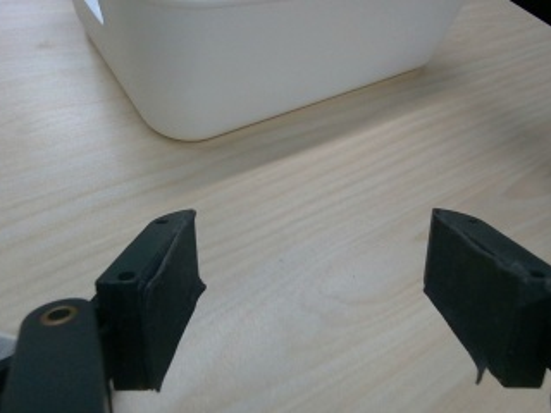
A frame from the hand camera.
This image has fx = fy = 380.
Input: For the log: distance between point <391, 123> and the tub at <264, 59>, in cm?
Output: Around 11.9 centimeters
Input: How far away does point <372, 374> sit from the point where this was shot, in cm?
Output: Around 17.2 centimeters
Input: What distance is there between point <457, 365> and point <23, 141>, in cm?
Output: Around 26.7 centimeters
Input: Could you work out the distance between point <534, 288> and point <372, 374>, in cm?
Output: Around 12.4 centimeters
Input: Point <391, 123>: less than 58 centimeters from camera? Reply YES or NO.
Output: YES
